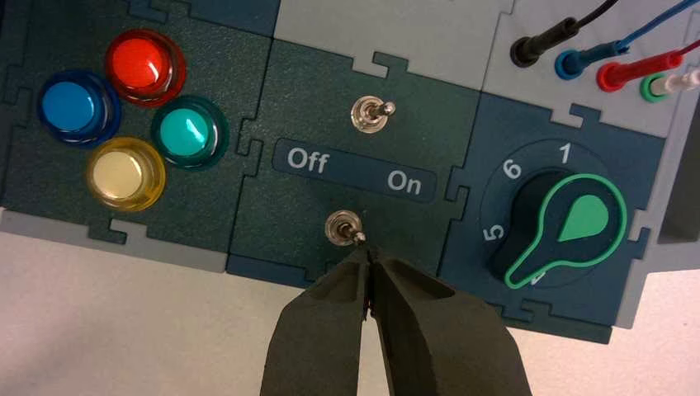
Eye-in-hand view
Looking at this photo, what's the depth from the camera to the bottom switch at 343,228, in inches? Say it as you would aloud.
six inches

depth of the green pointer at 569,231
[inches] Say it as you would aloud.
six inches

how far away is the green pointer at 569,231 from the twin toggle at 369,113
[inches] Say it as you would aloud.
four inches

